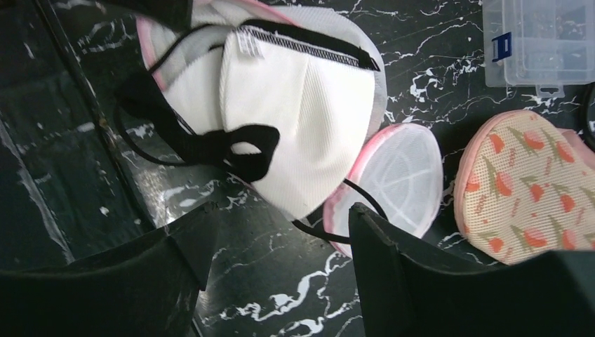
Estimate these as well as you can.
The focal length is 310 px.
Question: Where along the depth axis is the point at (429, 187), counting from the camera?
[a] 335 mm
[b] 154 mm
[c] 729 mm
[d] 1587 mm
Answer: a

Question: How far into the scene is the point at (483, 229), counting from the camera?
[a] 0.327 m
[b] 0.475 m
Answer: a

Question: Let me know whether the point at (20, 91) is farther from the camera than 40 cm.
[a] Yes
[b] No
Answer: b

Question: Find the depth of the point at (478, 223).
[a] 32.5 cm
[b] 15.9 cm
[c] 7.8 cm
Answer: a

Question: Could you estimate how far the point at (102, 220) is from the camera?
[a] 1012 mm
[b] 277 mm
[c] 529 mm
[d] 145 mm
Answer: b

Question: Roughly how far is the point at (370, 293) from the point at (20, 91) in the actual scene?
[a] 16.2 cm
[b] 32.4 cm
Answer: b

